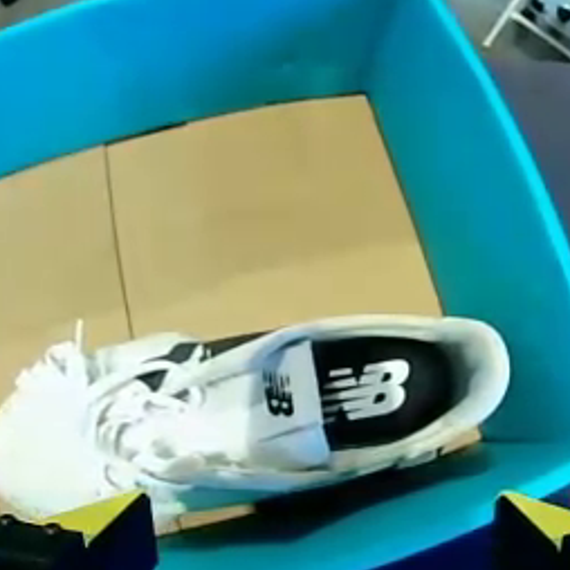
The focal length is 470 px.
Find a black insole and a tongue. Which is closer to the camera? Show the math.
Black insole: pixel (387, 387), depth ≈ 26.3 cm
Tongue: pixel (265, 414), depth ≈ 19.0 cm
Depths: 19.0 < 26.3
Closer to the camera: tongue
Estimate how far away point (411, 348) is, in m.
0.261
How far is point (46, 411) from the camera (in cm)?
19.9
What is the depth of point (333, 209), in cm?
33.0
